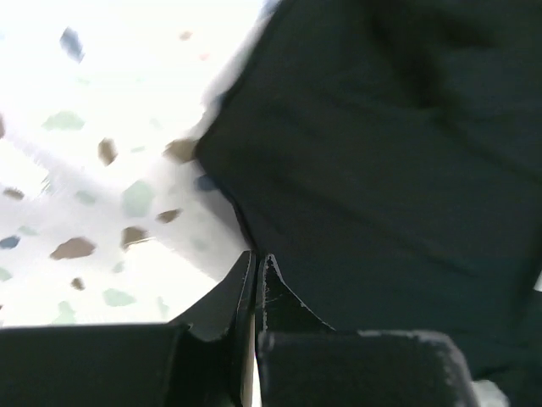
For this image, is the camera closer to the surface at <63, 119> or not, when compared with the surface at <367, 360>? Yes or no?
No.

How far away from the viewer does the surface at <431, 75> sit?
27.8 cm from the camera.

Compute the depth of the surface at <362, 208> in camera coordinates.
27.7 cm, roughly.

